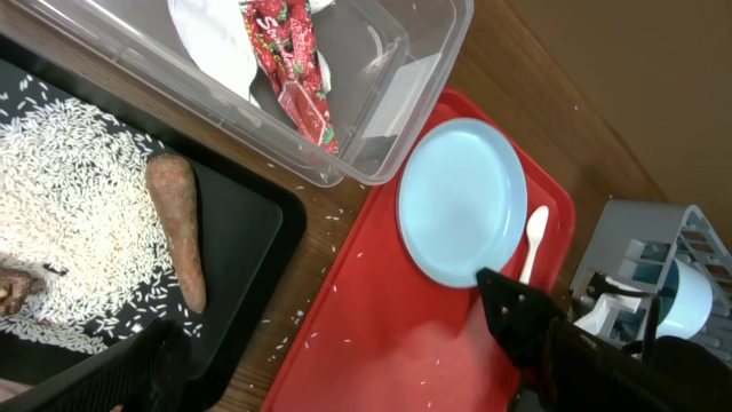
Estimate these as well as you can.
Q1. From the wrist cam's point of view, where is the small red wrapper at (296, 79) relative to the gripper's aim, horizontally and vertically?
[1] 6cm left; 3cm up [2] 6cm right; 3cm down [3] 6cm left; 3cm down [4] 6cm right; 3cm up
A1. [1] 6cm left; 3cm up

Q2. What advance is still needed to bring the fingertips level with the crumpled white napkin at (212, 41)?
[1] 25cm [2] 16cm [3] 39cm [4] 61cm
A2. [1] 25cm

Q3. Based on this wrist cam shot, is the crumpled white napkin at (212, 41) left of where the TCP is now?
[1] Yes [2] No
A3. [1] Yes

